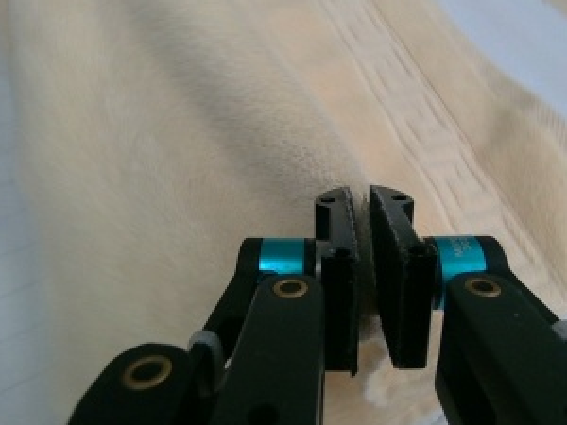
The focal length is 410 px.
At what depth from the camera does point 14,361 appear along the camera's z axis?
0.569ft

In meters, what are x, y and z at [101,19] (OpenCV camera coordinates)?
(-0.084, -0.090, 0.196)

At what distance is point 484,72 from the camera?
0.889 ft

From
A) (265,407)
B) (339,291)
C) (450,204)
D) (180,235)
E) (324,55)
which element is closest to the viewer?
(265,407)

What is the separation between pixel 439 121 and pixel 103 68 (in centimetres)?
18.7

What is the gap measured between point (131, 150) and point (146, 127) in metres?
0.01

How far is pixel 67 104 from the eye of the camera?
0.20 m

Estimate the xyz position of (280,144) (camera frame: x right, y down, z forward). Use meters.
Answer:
(-0.001, -0.023, 0.141)

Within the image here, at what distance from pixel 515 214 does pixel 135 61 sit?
20.8 cm

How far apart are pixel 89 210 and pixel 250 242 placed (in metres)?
0.12

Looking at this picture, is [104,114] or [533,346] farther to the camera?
[104,114]

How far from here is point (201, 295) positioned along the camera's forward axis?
0.17 metres

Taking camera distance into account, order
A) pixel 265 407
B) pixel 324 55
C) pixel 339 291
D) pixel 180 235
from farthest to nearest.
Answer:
1. pixel 324 55
2. pixel 180 235
3. pixel 339 291
4. pixel 265 407

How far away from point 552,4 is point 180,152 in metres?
0.34

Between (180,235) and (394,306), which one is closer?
(394,306)

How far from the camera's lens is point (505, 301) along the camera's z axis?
0.209 ft

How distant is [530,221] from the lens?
0.707 feet

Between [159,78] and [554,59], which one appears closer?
[159,78]

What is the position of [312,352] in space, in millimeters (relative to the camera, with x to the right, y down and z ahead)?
(4, 19, 56)

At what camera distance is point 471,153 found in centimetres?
23.7

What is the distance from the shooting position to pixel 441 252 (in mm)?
80

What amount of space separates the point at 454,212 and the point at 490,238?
142 millimetres

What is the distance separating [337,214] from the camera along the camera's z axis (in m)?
0.10
